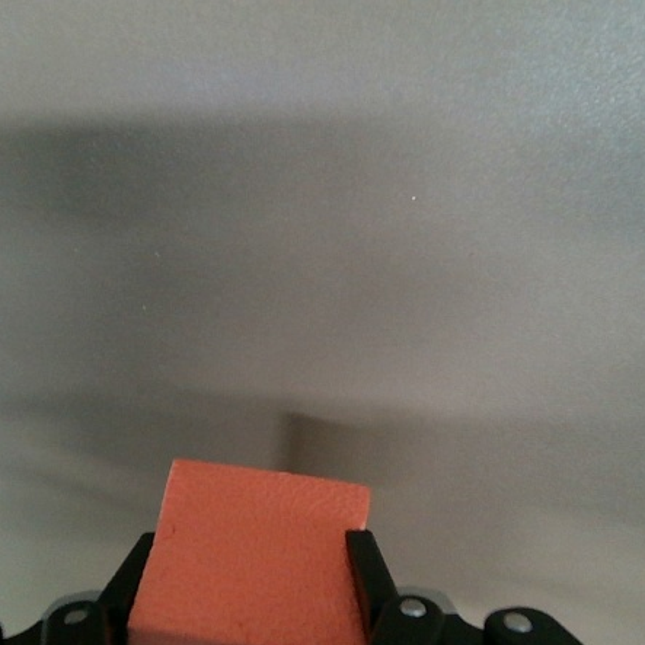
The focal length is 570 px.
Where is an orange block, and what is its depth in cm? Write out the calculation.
Position in the image: (243, 610)
Edges: (143, 576), (351, 582)
Size in pixels = sqrt((351 - 143)^2 + (582 - 576)^2) = 208 px
True size: about 5.0 cm
Depth = focal length * true size / size in pixels = 570 * 5.0 / 208 = 13.7 cm
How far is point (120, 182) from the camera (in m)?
0.188
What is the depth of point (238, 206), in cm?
18.0
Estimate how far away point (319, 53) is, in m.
0.160
